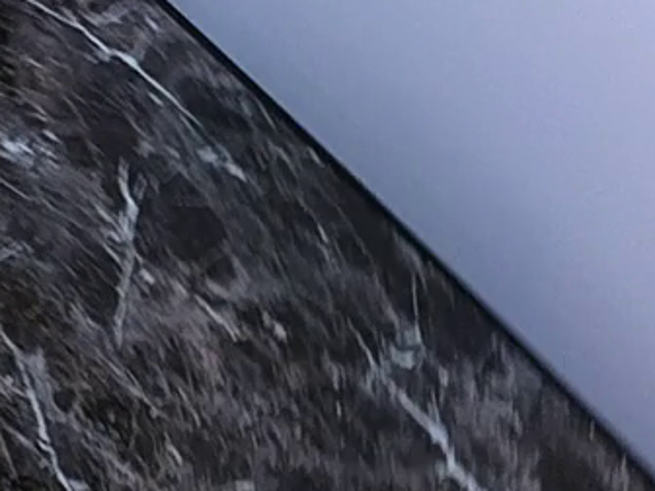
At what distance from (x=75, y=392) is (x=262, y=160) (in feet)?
0.916

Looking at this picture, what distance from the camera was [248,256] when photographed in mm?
537

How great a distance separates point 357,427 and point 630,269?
263mm

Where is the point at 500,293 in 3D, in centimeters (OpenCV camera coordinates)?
(16.3, 4.5, 61.7)

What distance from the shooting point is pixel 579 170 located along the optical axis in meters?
0.516

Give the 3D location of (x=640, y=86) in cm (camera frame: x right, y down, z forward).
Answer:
(23.5, -11.9, 45.5)

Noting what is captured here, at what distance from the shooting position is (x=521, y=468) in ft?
1.695

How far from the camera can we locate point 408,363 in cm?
53.6

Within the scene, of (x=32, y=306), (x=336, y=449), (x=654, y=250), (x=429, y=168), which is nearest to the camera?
(x=32, y=306)

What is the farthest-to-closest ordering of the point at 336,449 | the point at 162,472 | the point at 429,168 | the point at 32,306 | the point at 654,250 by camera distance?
the point at 429,168, the point at 654,250, the point at 336,449, the point at 32,306, the point at 162,472

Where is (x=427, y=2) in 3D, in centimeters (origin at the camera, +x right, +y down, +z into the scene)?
(8.4, -20.3, 53.1)

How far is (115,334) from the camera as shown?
45.1 centimetres

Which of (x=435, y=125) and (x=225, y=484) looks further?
(x=435, y=125)

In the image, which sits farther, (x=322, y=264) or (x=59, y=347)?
(x=322, y=264)

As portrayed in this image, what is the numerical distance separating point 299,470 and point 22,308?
0.223m

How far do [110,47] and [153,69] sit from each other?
0.051 metres

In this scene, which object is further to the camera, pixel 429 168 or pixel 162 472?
pixel 429 168

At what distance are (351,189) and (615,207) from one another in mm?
243

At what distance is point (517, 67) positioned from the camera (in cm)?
50.9

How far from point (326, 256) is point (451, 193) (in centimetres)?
13.1

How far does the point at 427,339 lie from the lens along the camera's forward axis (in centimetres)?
55.9

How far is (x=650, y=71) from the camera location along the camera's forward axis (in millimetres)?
444

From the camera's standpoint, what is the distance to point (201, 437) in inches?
17.04
